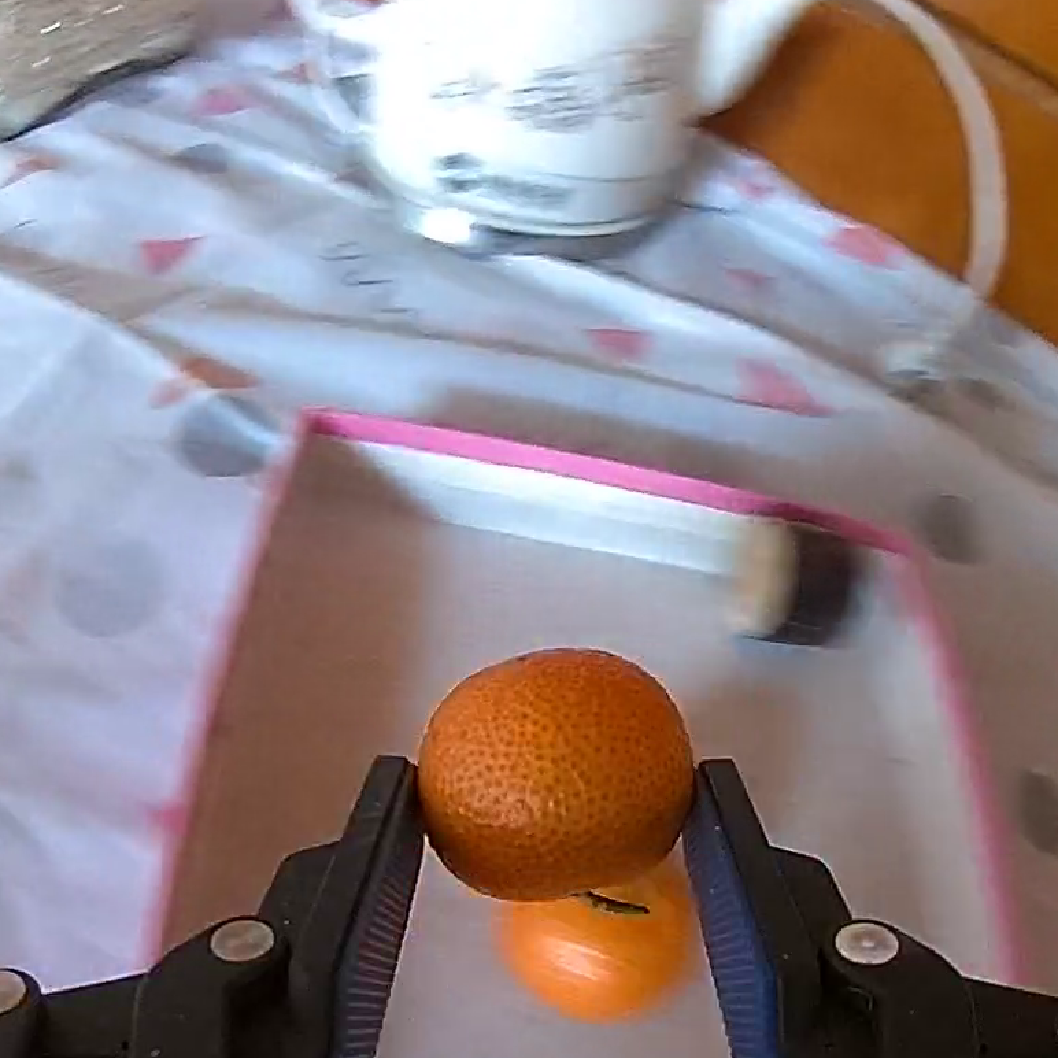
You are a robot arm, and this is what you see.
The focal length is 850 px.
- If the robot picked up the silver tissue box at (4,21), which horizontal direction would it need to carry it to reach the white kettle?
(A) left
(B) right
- B
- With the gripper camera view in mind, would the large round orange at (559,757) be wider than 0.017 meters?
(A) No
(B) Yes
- B
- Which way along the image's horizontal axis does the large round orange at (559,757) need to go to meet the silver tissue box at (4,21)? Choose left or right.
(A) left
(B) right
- A
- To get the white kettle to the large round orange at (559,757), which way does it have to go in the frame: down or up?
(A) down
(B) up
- A
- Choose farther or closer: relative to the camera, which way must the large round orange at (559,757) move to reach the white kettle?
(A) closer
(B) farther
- B
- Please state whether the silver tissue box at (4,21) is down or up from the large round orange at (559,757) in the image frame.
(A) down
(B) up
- B
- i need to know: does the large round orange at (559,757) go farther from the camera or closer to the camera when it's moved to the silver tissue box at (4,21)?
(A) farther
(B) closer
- A
